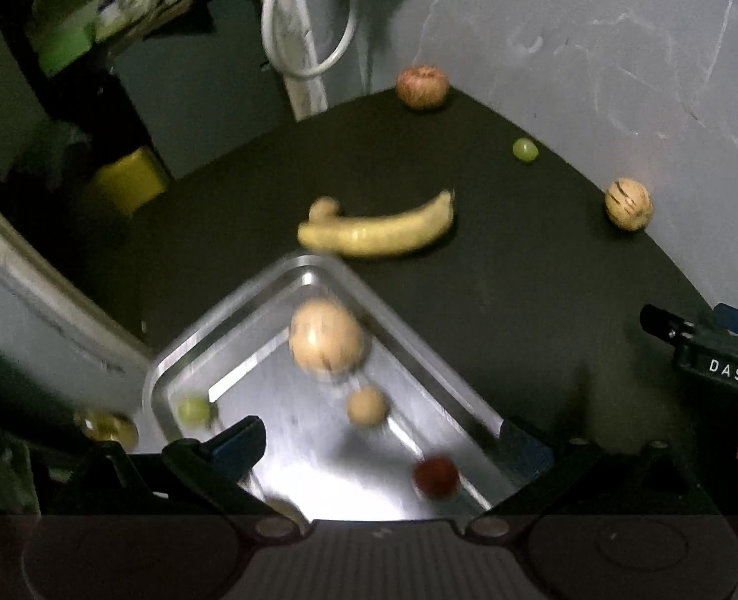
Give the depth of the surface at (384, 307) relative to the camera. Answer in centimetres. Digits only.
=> 27.6
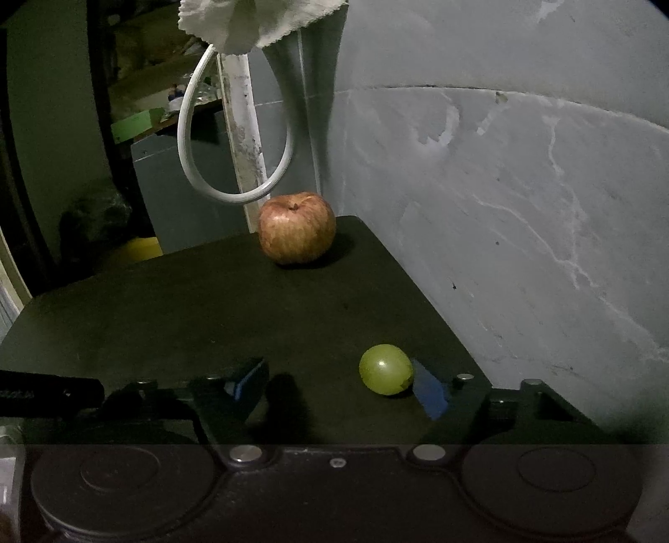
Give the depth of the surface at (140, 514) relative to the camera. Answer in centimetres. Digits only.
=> 3.2
